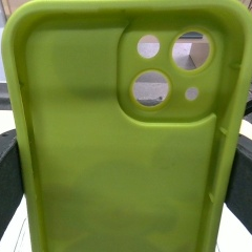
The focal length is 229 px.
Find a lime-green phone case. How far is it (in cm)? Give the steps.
Location: (123, 138)
Edge pixels: (16, 126), (239, 126)
Span in pixels = 239 - 16 = 223 px
True span: about 7.3 cm
Distance = focal length * true span / span in pixels = 229 * 7.3 / 223 = 7.5 cm
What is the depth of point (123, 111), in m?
0.080
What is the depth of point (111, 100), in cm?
7.8
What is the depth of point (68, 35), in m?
0.071
